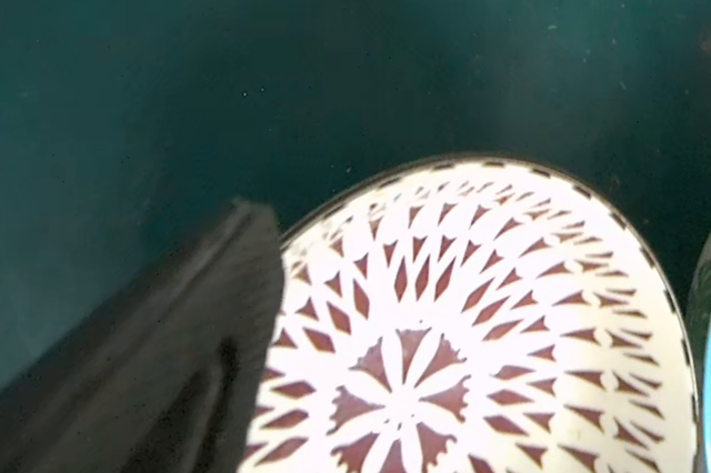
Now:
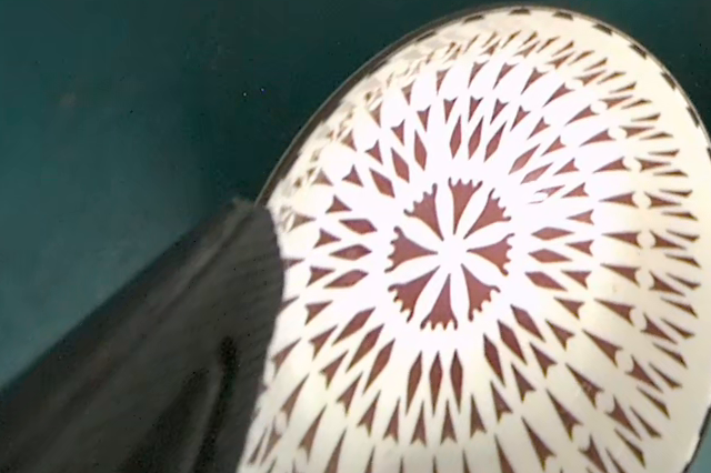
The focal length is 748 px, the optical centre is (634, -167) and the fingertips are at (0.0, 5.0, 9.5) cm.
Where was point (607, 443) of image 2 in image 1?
out of view
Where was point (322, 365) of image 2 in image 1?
out of view
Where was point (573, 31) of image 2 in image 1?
[509, 176]
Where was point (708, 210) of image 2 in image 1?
[669, 356]
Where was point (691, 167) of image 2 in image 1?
[649, 309]
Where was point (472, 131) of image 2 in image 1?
[419, 271]
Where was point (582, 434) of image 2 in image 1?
out of view
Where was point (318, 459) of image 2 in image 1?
out of view
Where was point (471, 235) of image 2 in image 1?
[423, 383]
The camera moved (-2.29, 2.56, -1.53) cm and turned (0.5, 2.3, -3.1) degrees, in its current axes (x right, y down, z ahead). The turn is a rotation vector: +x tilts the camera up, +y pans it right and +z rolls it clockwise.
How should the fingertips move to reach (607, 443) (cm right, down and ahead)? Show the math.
Match in image 1: out of view, so can't triangulate
Estimated depth ≈ 17.3 cm
Right of the camera ≈ -0.6 cm
Down from the camera ≈ 13.3 cm
Offset = (right, down, depth) - fingertips = (-0.6, 13.3, 17.3) - (0.0, 5.0, 9.5) = (-0.6, 8.3, 7.8) cm
If I closed now, would that point be between the fingertips? no
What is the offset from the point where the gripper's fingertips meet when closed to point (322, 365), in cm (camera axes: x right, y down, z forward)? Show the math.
Match in image 1: out of view, so can't triangulate
Estimated depth ≈ 16.7 cm
Right of the camera ≈ -7.0 cm
Down from the camera ≈ 11.2 cm
Offset = (right, down, depth) - fingertips = (-7.0, 11.2, 16.7) - (0.0, 5.0, 9.5) = (-7.0, 6.2, 7.2) cm
If I closed now, would that point be between the fingertips? no
